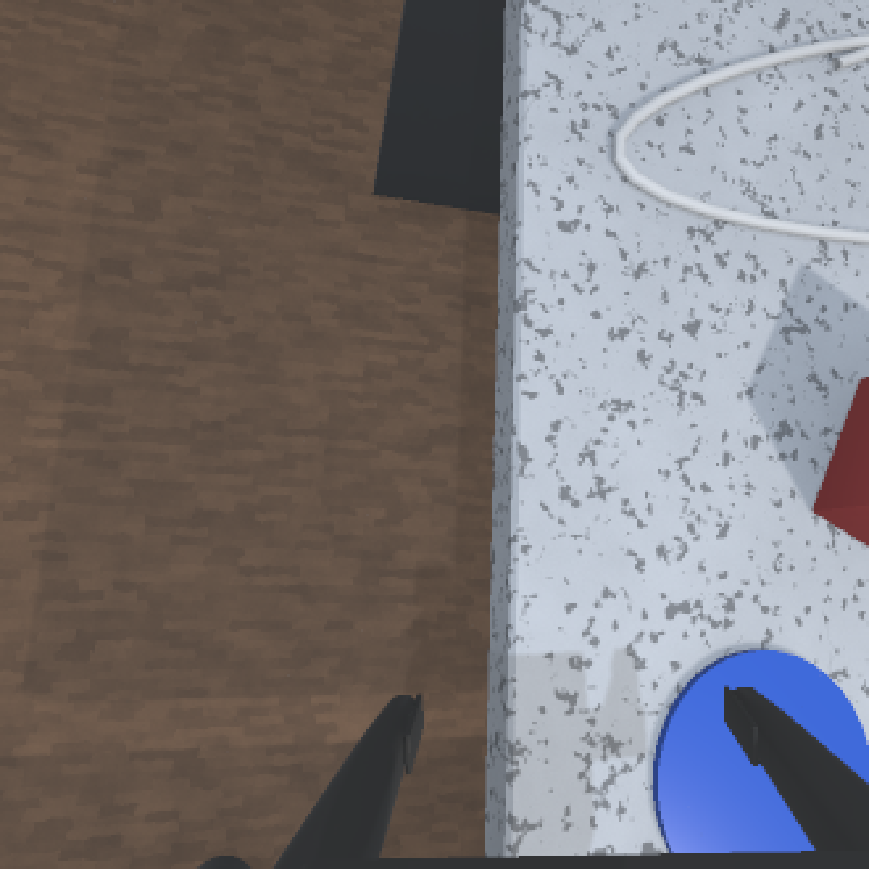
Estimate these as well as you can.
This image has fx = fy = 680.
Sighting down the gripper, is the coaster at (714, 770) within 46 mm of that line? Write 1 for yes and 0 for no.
0
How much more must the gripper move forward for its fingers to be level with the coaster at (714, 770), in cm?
8.9 cm
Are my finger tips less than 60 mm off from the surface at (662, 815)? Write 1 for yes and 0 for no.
0
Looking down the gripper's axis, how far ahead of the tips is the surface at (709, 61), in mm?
170 mm
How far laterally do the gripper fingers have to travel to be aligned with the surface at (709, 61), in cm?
7.2 cm to the right
